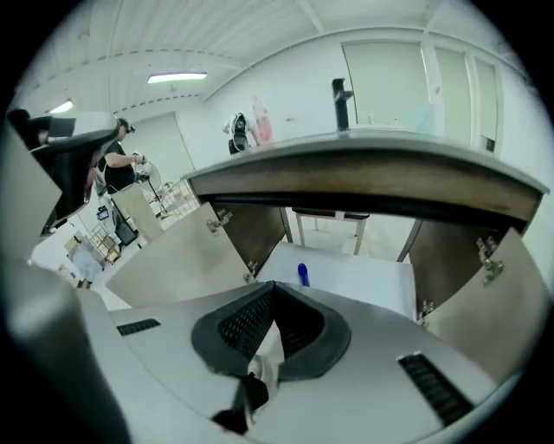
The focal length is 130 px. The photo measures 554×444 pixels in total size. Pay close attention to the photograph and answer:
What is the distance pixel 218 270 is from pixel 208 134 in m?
4.750

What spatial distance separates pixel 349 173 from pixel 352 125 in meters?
2.822

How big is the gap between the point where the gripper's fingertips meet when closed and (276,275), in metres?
0.542

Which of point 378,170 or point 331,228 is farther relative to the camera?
point 331,228

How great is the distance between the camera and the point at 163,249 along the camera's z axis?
261 mm

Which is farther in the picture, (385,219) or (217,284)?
(385,219)

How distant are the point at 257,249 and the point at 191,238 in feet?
1.110

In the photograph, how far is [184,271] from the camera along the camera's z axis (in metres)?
0.310

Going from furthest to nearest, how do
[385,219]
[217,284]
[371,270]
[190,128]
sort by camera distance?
[190,128] > [385,219] > [371,270] > [217,284]

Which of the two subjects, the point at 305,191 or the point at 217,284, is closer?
the point at 305,191

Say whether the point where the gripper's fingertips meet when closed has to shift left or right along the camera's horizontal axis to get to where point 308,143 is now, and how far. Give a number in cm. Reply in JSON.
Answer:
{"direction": "right", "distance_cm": 4.2}

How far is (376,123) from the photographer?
1698 millimetres

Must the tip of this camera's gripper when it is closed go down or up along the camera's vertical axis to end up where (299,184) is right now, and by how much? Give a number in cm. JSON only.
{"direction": "up", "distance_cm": 10.2}

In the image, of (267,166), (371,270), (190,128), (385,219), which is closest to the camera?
(267,166)

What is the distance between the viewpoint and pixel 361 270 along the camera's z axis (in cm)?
50.7

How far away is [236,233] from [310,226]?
82.1 centimetres

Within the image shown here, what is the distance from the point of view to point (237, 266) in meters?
0.489

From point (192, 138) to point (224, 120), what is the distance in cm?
111.1

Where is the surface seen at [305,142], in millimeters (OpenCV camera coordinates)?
(33, -88, 134)

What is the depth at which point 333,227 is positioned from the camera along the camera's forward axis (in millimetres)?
1104

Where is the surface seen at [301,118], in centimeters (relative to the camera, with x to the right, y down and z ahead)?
(50.6, -211.0, 229.0)

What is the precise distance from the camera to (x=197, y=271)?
0.346 metres

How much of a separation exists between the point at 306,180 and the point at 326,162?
0.120 feet

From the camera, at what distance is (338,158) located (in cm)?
12.9

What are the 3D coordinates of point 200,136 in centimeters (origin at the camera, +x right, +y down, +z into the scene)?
(-242.2, -262.4, 334.9)

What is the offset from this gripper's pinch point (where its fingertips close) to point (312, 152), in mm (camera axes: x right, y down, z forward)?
(47, -132, 33)

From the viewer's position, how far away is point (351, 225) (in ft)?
3.418
